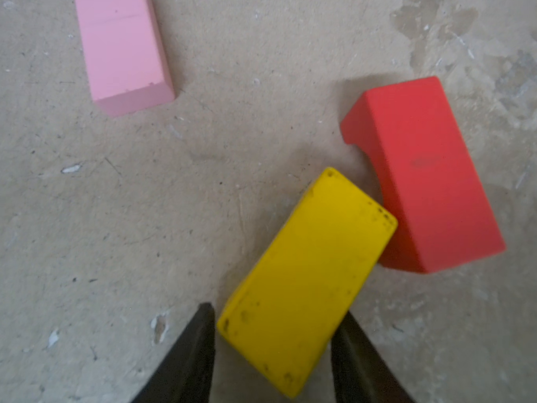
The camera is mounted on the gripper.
Poking the pink block at pixel (125, 57) so it moves toward the image's vertical centre line: right or left side? left
If a gripper meant to grasp the rightmost of the yellow block at pixel (285, 310) or the pink block at pixel (125, 57) in the image slipped onto the other one, which did it end up grasping? the pink block
Which side of the photo is the red block at pixel (400, 123) on, left or right? right
